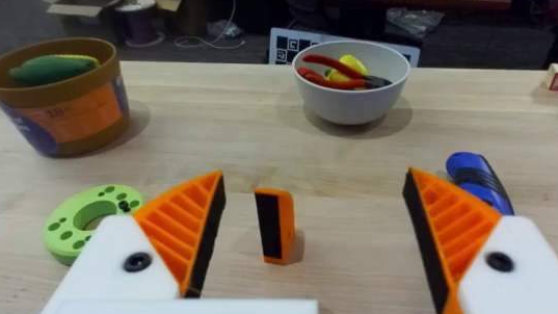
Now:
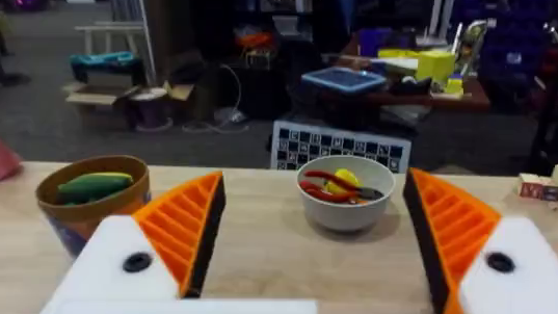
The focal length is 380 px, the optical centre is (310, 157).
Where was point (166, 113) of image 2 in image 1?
[156, 27]
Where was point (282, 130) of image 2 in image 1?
[279, 38]
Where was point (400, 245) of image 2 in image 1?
[411, 141]
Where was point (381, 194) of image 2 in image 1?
[392, 82]
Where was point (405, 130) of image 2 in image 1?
[412, 42]
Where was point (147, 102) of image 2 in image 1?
[134, 13]
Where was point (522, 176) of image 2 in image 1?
[554, 66]
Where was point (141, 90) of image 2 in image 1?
[127, 1]
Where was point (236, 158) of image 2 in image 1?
hidden
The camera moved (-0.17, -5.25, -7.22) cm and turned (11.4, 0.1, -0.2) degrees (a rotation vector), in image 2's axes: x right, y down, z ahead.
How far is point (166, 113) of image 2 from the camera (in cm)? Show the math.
Same point in image 1: (156, 27)
Lens distortion: small
Corrected for the turn = (156, 27) rotated by (-11.4, -0.1, 0.2) degrees = (163, 107)
Parallax in y = 107 - 113 = -6 px, too small to triangulate
Depth ~ 332.0 cm
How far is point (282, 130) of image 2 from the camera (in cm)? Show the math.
Same point in image 1: (279, 38)
Lens distortion: small
Corrected for the turn = (279, 38) rotated by (-11.4, -0.1, 0.2) degrees = (280, 117)
Parallax in y = 117 - 130 = -13 px
Pixels from centre = 117 - 157 = -40 px
Depth = (focal length * move down - pixels from centre * move ahead) / parallax = (380 * (-5.25) - (-40) * (-7.22)) / (-13) = (-1995 - 288.8) / (-13) = -2283.8 / (-13) = 175.7 cm
